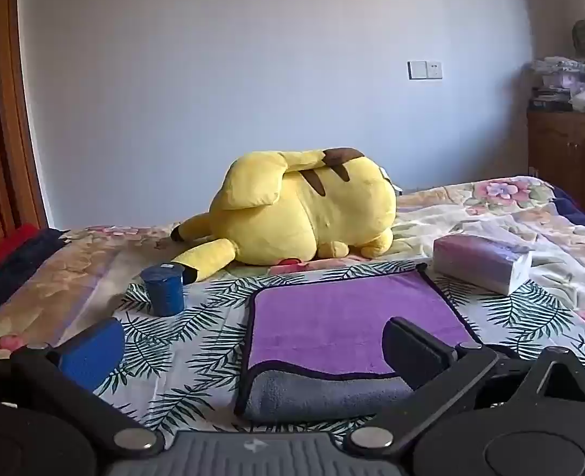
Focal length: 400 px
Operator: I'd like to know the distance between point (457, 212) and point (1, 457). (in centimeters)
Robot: 105.4
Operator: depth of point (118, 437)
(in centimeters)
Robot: 6.0
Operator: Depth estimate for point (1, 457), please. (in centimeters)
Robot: 4.6
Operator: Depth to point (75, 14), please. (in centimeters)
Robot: 147.9
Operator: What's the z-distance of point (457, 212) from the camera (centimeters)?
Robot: 98.1
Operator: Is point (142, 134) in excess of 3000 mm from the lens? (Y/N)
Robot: N
